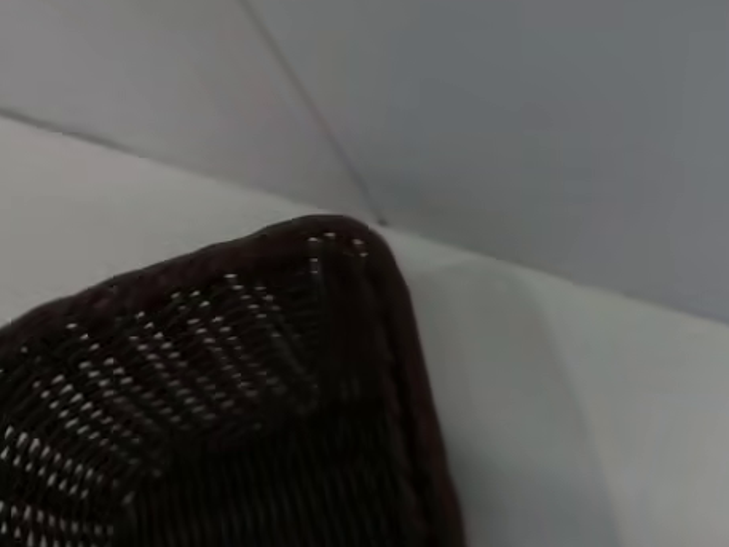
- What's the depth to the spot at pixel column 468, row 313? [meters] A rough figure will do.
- The estimated depth of the spot at pixel column 468, row 313 from the camera is 0.45 m.
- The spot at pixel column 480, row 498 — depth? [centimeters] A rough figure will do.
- Along the camera's viewing axis, the spot at pixel column 480, row 498 is 41 cm out.
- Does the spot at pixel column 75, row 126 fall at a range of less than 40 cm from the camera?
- No
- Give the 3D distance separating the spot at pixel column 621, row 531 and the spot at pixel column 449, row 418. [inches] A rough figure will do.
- A straight line from the spot at pixel column 621, row 531 to the spot at pixel column 449, row 418 would be 4 in long.
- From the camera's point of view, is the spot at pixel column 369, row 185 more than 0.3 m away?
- Yes
